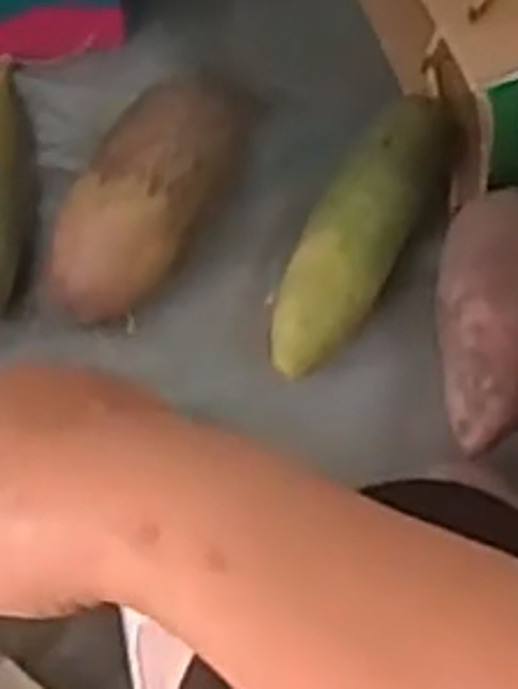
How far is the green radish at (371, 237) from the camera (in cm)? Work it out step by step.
Opposite edges: (432, 99), (280, 375)
Real size ~ 19.9 cm
Size in pixels = sqrt((432 - 280)**2 + (375 - 99)**2) = 315 px
Focal length ~ 1370 px
Depth = focal length * real size / size in pixels = 1370 * 19.9 / 315 = 86.5 cm
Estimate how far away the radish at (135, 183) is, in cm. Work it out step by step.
Opposite edges: (222, 77), (62, 316)
Real size ~ 17.8 cm
Size in pixels = sqrt((222 - 62)**2 + (316 - 77)**2) = 288 px
Depth = focal length * real size / size in pixels = 1370 * 17.8 / 288 = 84.7 cm
